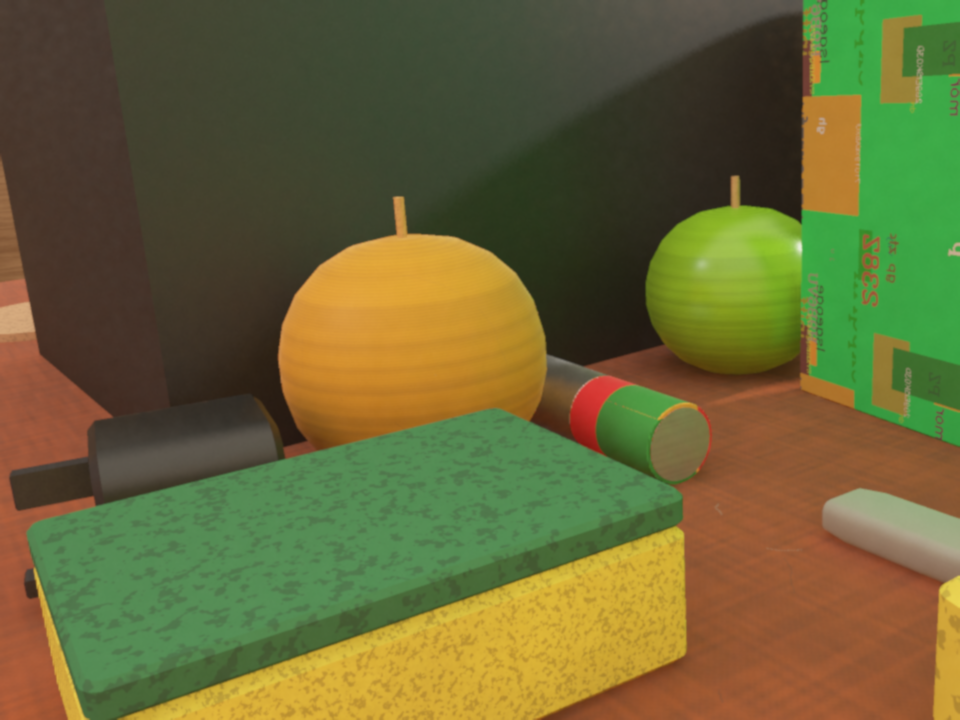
**Question:** Say the depth of the point at 139,404. Roughly is fine. Tell me briefly.
**Answer:** About 31 cm from the camera.

**Question:** At what distance from the camera does the sponge at 370,583 appear? Roughly is fine. Tell me briefly.
**Answer:** About 15 cm from the camera.

**Question:** Checking: how far is the point at 447,380 from my camera right now? Roughly is fine. Tell me briefly.
**Answer:** Somewhere near 23 cm.

**Question:** Which one is more distant from the lens: the battery at 624,421 or the point at 141,475? Answer in a sentence.
**Answer:** The battery at 624,421 is the more distant one.

**Question:** What depth does the camera see the point at 377,385 at? Roughly is fine. Tell me briefly.
**Answer:** Maybe 23 cm.

